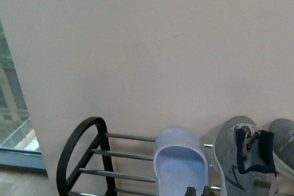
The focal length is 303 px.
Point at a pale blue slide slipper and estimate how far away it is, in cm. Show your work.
Pixel: (179, 177)
Endpoints: (155, 179), (208, 176)
Size in pixels = √((208 - 155)² + (179 - 176)²) = 53 px
Real size ≈ 8.8 cm
Distance = focal length × real size / size in pixels = 303 × 8.8 / 53 = 50.3 cm
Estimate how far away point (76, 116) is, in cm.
65.9
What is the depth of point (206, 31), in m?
0.520
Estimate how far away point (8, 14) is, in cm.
55.6
